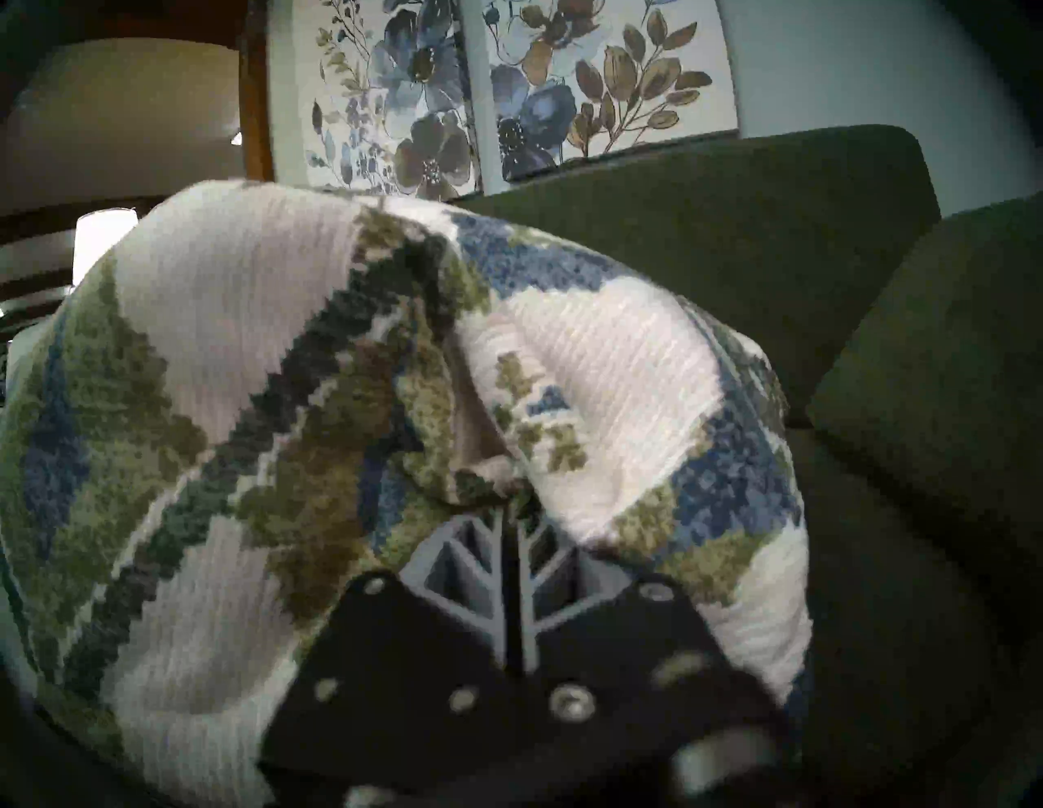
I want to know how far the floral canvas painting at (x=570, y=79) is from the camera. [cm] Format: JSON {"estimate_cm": 89.8}
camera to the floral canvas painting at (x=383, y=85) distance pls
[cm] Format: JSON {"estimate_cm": 116.7}
